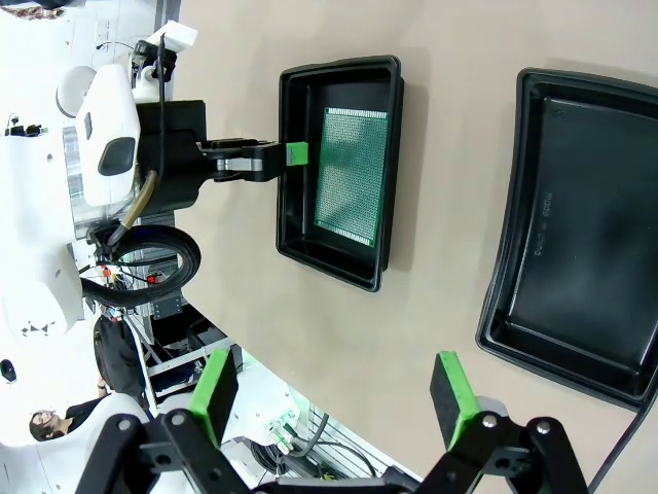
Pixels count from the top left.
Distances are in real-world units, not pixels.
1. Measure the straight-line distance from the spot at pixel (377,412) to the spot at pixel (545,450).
About 32.3 centimetres.
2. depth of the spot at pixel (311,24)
About 32.6 centimetres.
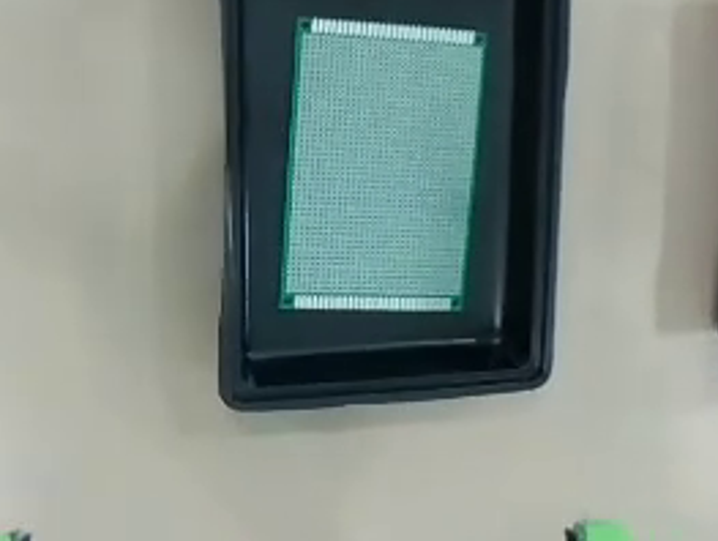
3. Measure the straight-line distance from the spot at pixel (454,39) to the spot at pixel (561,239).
About 10.1 centimetres.
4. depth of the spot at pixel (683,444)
About 47.5 centimetres.
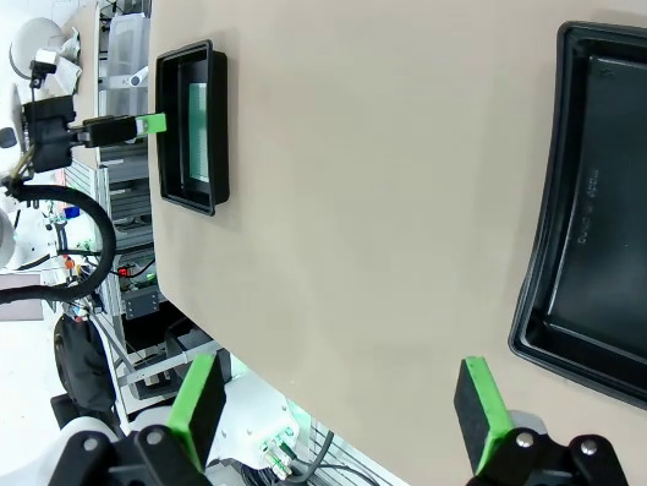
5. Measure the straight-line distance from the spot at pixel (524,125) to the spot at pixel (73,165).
About 186.0 centimetres.
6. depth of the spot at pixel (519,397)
About 27.5 centimetres.
